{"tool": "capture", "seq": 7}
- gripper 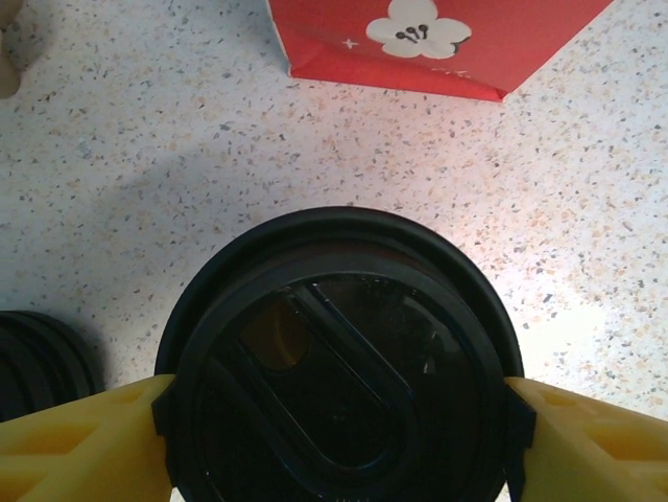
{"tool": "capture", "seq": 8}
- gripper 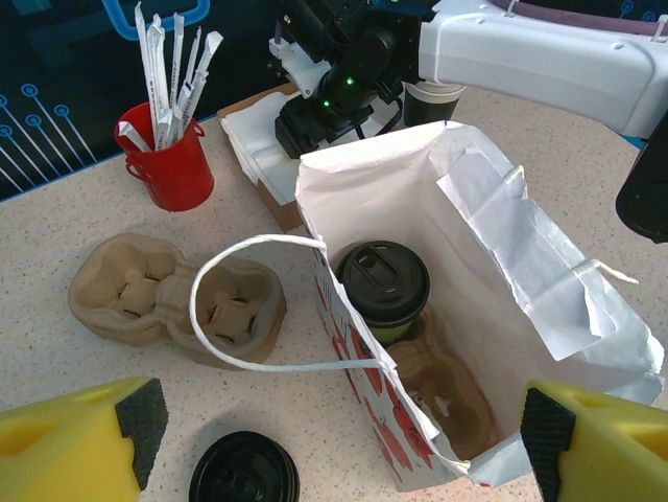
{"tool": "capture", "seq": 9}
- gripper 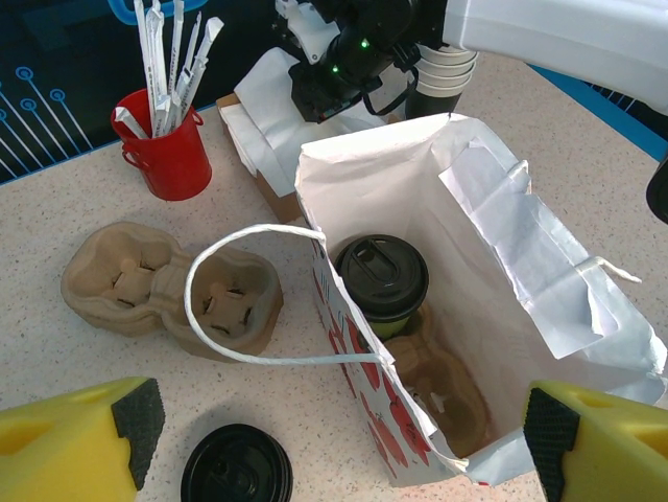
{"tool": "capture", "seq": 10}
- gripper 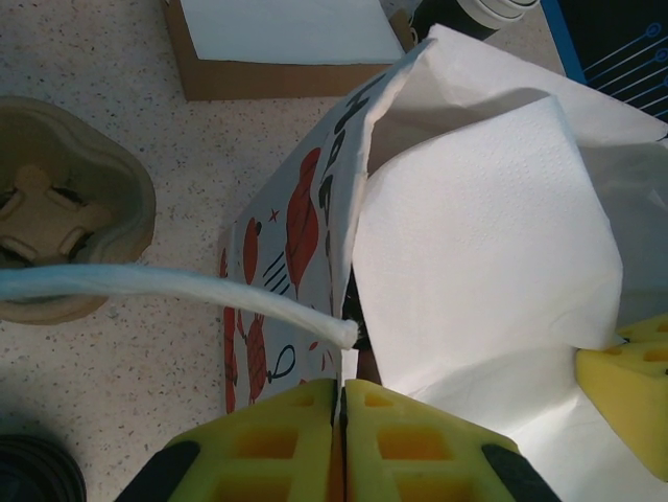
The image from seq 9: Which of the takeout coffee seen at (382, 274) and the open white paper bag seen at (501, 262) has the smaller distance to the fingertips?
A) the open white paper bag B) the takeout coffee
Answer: A)
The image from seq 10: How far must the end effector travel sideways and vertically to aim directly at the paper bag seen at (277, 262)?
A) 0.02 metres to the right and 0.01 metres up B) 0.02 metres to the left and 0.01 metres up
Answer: B)
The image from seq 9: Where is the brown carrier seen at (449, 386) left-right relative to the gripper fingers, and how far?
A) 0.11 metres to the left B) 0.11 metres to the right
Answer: B)
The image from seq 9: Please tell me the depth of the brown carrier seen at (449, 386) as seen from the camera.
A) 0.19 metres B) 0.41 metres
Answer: B)
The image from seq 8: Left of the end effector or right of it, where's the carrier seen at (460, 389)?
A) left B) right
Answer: B)
